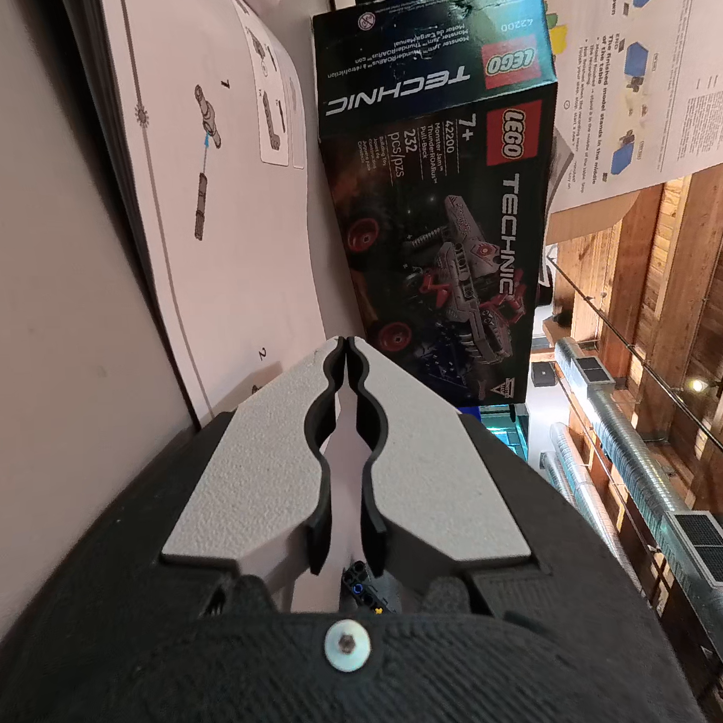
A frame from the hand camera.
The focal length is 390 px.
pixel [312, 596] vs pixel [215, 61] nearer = pixel [215, 61]
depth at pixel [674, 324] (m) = 4.371
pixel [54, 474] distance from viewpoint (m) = 0.063
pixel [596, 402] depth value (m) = 5.086
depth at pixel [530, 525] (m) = 0.069
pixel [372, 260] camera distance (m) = 0.302
